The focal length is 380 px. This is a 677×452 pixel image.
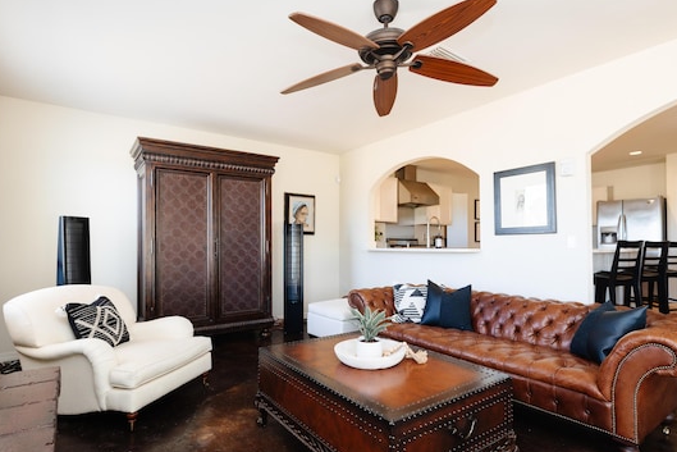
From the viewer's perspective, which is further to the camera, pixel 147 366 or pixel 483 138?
pixel 483 138

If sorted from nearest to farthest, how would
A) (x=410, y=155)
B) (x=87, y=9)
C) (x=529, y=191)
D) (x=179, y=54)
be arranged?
(x=87, y=9) < (x=179, y=54) < (x=529, y=191) < (x=410, y=155)

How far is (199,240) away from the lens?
4.22 metres

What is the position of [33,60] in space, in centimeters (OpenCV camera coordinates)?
(-245, -132, 308)

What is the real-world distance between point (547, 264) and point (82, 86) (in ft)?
15.1

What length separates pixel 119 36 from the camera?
272cm

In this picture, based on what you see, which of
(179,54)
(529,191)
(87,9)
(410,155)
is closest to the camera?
(87,9)

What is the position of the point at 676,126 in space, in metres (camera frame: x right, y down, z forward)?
(4.09, -1.20, 4.60)

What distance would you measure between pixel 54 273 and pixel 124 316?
1452 mm

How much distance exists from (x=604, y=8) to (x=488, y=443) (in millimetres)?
2672

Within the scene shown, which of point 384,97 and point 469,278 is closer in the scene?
point 384,97

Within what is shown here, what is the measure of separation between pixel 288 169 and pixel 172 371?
3.56 meters

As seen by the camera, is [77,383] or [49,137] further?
[49,137]

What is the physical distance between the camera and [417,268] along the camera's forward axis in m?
4.78

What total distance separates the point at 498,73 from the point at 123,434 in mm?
3892

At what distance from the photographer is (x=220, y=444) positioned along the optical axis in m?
2.18

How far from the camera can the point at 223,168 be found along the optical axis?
14.3ft

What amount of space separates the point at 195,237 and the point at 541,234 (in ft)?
11.7

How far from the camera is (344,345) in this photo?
2.44 m

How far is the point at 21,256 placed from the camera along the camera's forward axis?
3816mm

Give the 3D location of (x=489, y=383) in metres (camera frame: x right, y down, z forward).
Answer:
(0.77, 0.80, 1.89)

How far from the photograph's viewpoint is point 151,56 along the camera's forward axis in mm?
3005

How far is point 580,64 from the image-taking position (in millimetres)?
3142
